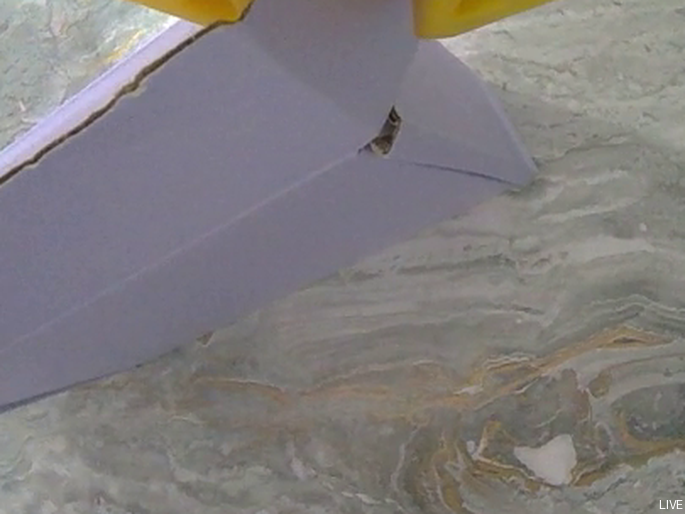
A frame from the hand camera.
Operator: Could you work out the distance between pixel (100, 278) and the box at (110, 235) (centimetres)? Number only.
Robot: 1.6
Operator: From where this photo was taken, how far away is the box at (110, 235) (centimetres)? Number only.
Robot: 11.3
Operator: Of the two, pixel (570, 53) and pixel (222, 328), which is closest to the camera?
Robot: pixel (570, 53)
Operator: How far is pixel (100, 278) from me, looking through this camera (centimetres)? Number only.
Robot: 12.5
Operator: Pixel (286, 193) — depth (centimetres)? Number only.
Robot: 11.6
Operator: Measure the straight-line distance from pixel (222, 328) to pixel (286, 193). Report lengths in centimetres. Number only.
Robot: 18.6
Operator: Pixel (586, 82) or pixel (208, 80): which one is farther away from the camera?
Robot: pixel (586, 82)
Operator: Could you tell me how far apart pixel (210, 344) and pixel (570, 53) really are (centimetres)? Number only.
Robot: 18.8
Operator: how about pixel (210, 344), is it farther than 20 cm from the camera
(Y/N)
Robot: Y
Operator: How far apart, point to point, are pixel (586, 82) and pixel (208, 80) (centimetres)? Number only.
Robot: 17.5
